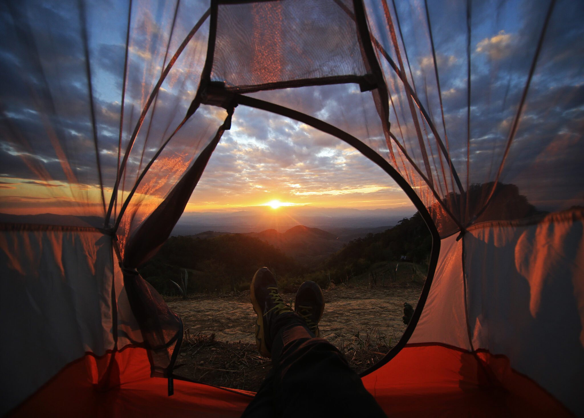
Which is at less depth: the hiking shoe at column 265, row 308 or the spot at pixel column 393, row 9?
Options: the hiking shoe at column 265, row 308 | the spot at pixel column 393, row 9

the spot at pixel column 393, row 9

Along the viewing direction, how far away is the spot at pixel column 115, row 352?
Options: 105.6 cm | 311.1 cm | 181.2 cm | 61.5 cm

61.5 cm

Can you tell how far the spot at pixel column 108, row 118 is from the camera?
Options: 10.7 cm | 18.4 cm | 31.6 cm | 54.4 cm

54.4 cm

The spot at pixel column 471, row 189 — depth?
Options: 58.3 cm | 13.9 cm | 28.5 cm | 6.8 cm

58.3 cm

How much is the distance from the spot at pixel column 393, row 9 to the hiking shoe at column 265, row 308?
Options: 375.0 cm | 37.0 cm | 80.1 cm | 173.4 cm

80.1 cm

What's the 3D distance the spot at pixel column 115, row 352 to the spot at pixel column 108, row 118?
Options: 76.1 cm | 48.7 cm | 118.9 cm

48.7 cm

